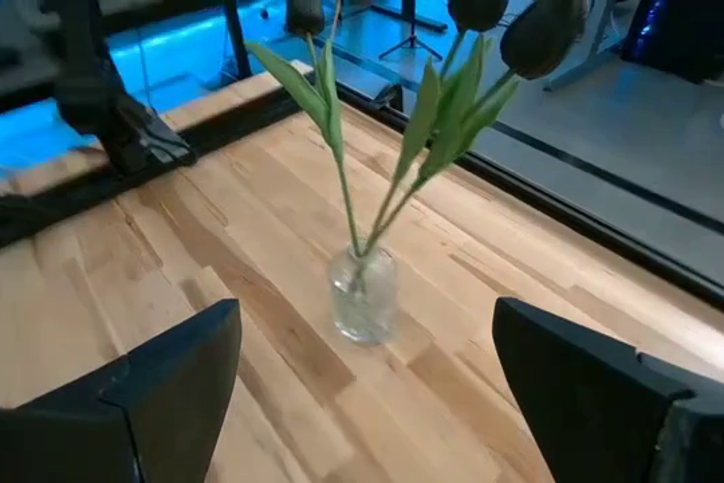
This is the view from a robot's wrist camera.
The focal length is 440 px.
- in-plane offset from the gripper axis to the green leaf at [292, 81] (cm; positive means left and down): 4.2, -5.4
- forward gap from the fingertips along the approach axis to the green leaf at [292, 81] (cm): 26.0
